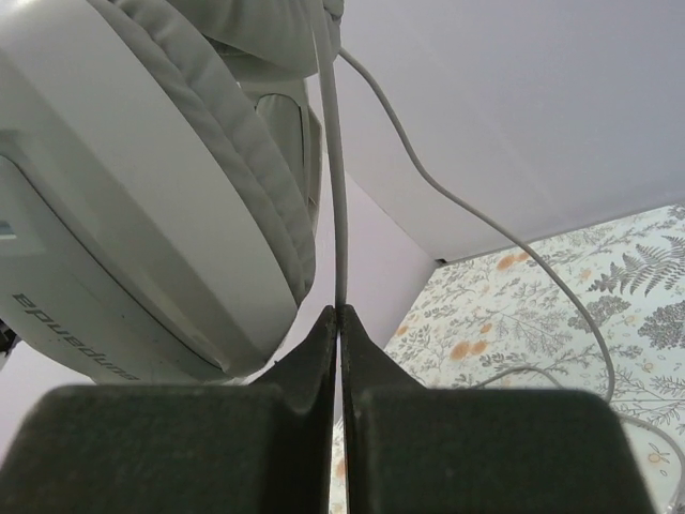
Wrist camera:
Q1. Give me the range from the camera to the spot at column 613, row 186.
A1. ~621mm.

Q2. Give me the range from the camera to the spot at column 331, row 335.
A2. ~113mm.

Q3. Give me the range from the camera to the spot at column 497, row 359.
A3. ~595mm.

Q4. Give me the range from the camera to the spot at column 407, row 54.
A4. ~673mm.

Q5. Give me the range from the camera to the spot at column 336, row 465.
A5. ~82mm.

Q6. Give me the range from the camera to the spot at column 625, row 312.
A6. ~484mm.

